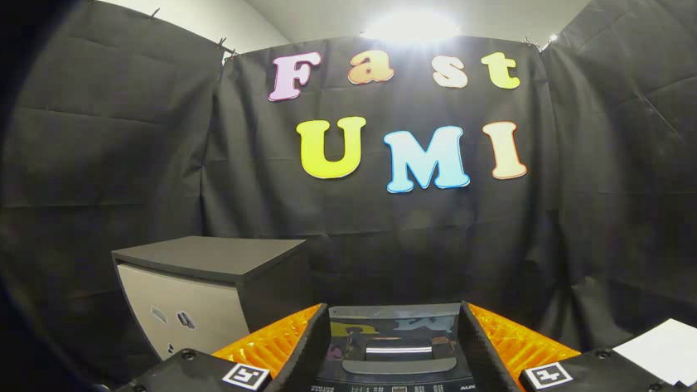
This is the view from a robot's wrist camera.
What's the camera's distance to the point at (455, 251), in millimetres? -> 1049 mm
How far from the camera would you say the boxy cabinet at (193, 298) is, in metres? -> 0.370 m
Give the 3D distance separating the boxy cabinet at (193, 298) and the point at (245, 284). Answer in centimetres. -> 12.2 cm
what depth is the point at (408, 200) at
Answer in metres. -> 1.122 m
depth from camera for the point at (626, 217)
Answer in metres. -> 0.541 m
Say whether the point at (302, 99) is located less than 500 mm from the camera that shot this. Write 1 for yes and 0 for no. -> 0
